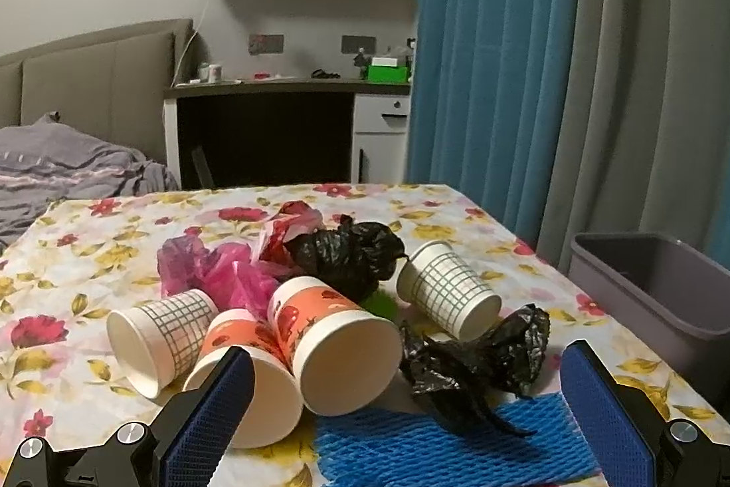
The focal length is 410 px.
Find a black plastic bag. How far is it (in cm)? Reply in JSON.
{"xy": [355, 257], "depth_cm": 30.7}
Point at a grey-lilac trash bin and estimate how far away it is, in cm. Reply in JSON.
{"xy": [683, 305], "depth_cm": 49.8}
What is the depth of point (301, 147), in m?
1.621
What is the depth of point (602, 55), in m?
0.533
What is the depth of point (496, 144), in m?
0.909
